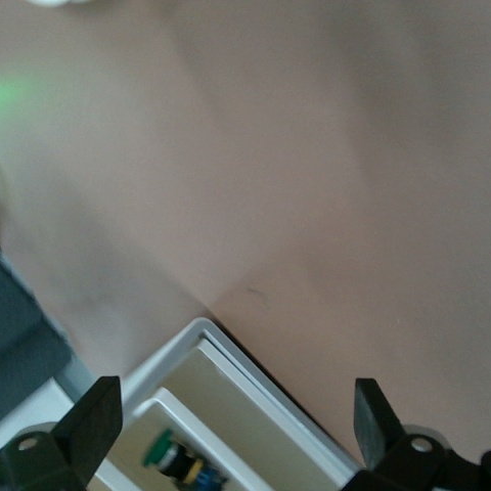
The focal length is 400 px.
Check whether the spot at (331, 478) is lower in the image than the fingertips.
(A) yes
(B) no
(A)
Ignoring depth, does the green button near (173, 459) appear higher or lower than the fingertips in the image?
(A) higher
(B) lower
(B)
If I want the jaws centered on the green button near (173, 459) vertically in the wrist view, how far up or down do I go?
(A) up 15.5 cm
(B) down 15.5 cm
(B)
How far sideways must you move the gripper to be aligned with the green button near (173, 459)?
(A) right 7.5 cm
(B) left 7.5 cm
(B)
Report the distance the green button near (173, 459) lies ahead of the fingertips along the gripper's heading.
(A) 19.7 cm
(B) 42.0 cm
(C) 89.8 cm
(A)
